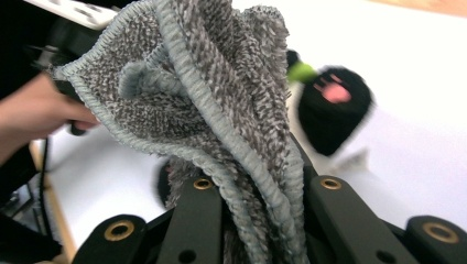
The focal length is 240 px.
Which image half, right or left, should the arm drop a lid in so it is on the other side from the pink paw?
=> Left
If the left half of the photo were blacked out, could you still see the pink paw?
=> Yes
